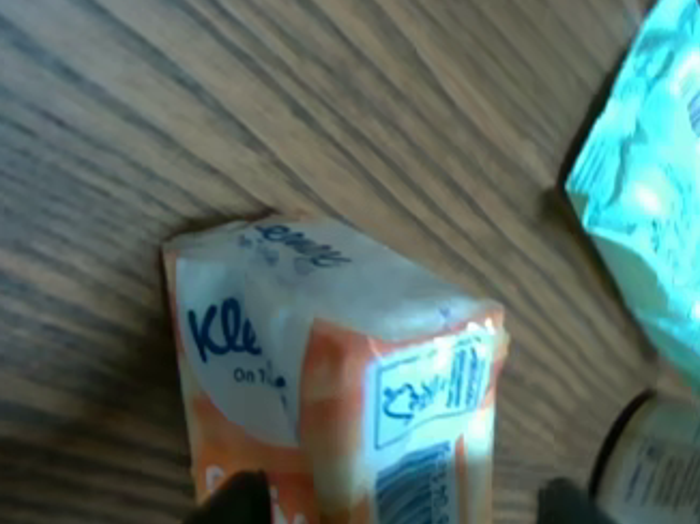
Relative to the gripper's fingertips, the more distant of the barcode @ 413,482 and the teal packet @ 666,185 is the teal packet.
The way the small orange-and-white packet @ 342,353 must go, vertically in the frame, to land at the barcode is down.
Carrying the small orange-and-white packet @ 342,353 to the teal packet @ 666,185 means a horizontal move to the right in the frame.
